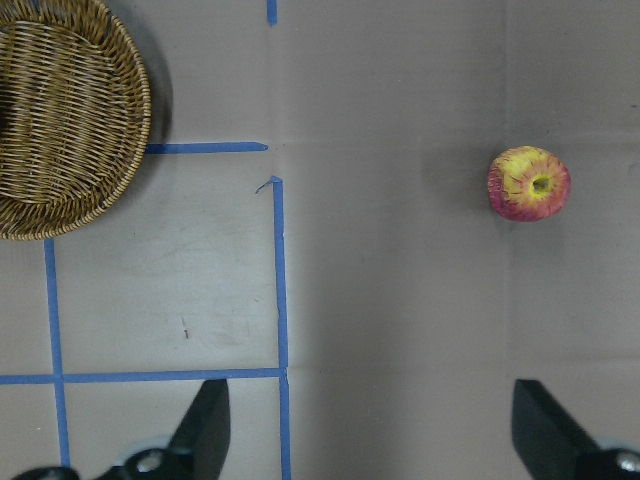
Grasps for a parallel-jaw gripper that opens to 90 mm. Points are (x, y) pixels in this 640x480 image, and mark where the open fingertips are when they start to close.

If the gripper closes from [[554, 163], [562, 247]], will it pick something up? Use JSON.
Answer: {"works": false, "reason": "finger_hits_object"}

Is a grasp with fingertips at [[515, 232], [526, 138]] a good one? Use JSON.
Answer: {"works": true}

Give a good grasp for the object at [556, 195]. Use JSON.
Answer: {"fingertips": [[522, 231], [525, 138]]}

